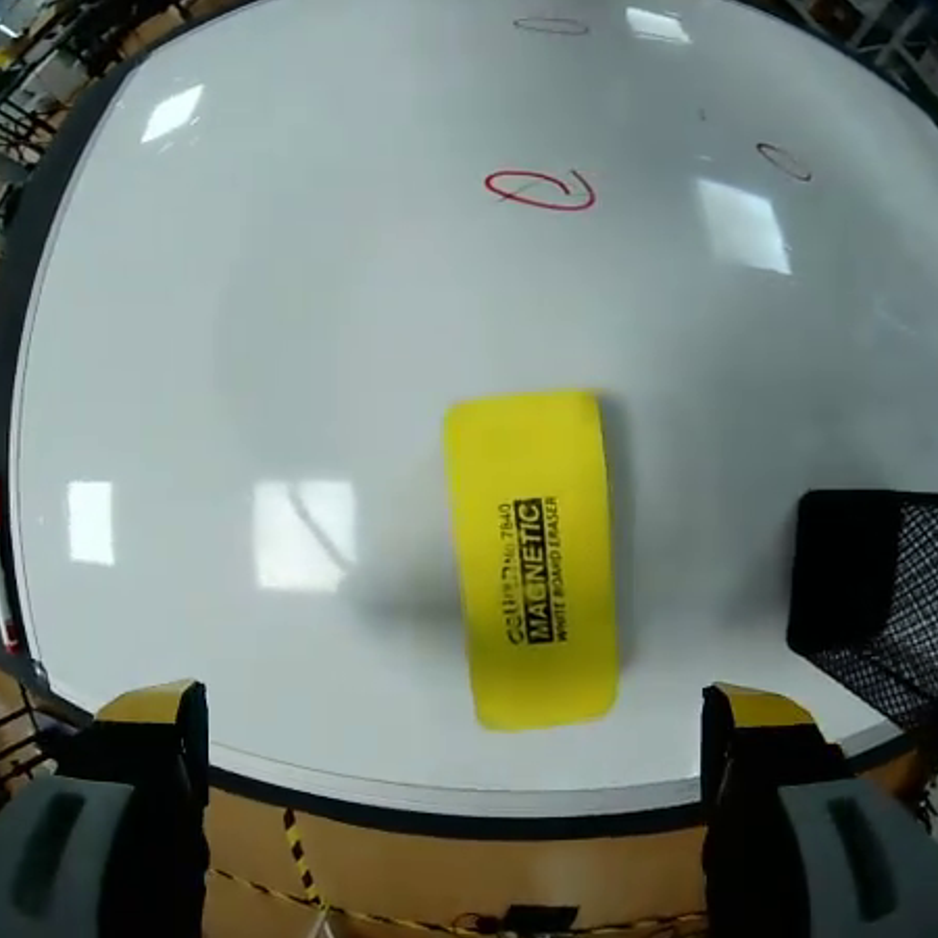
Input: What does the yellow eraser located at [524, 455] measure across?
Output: Roughly 47 mm.
